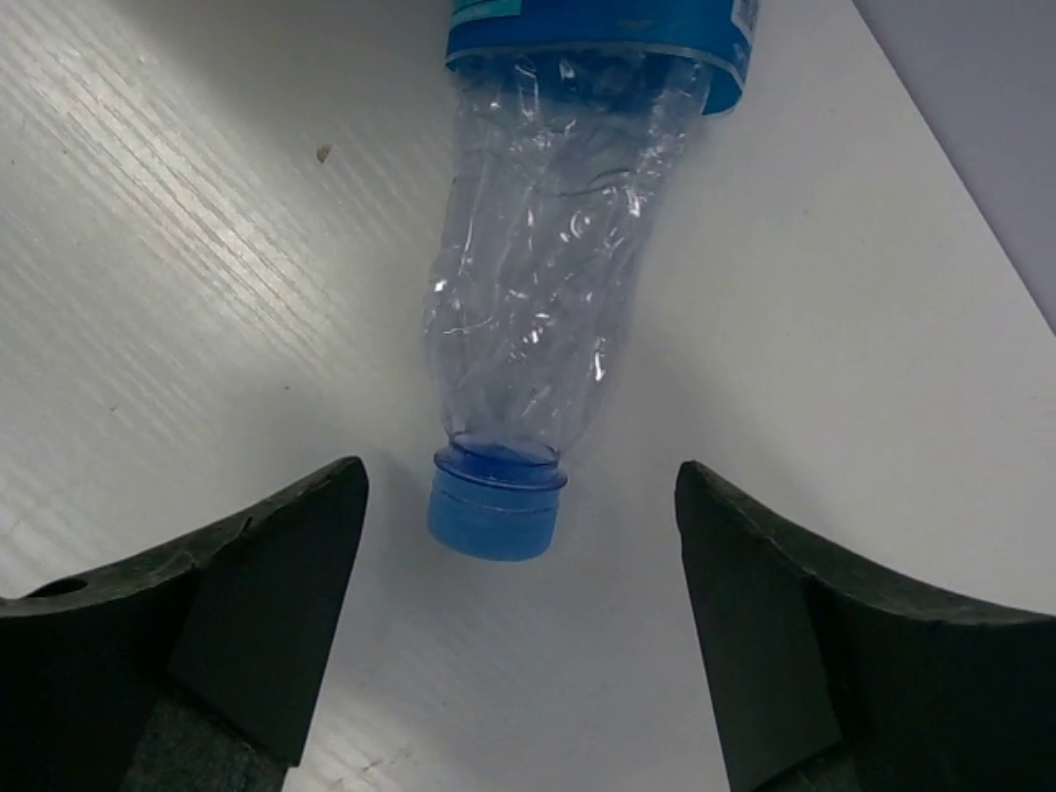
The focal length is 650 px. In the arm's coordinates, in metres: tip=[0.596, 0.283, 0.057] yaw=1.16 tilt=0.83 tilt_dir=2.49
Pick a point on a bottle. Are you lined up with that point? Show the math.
Bottle: pixel (570, 131)
Going straight down, the gripper lands at: (517, 474)
Error right in the image ≈ 0.015 m
Error up in the image ≈ 0.082 m
Image right, in the arm's axes = (cos(yaw), sin(yaw)) = (cos(1.16), sin(1.16)) = (0.399, 0.917)
Image up, in the arm's axes = (-sin(yaw), cos(yaw)) = (-0.917, 0.399)
Move = error right × image right + error up × image up = 0.015 × (0.399, 0.917) + 0.082 × (-0.917, 0.399) = (-0.069, 0.046) m
Goal = tip + move = (0.596, 0.283) + (-0.069, 0.046) = (0.527, 0.329) m
Distance to move = √((-0.069)² + 0.046²) = 0.083 m
Lined up (within 0.02 m)? 0.083 ≥ 0.02, so no
